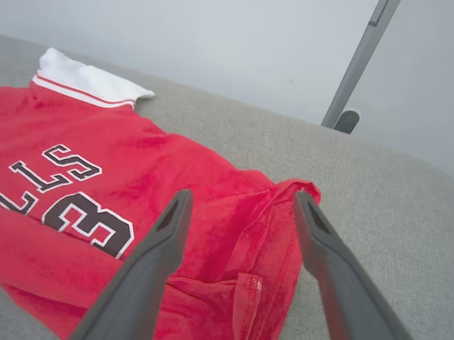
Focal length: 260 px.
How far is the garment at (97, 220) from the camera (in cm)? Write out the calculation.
Physical size ~ 20.2 cm
Edge pixels: (41, 321), (152, 123)
Apparent size = sqrt((152 - 41)**2 + (321 - 123)**2) = 227 px
Distance from the camera = focal length * physical size / apparent size = 260 * 20.2 / 227 = 23.1 cm
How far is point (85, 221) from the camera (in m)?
0.23
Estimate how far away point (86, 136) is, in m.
0.29
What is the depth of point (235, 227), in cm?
23.6
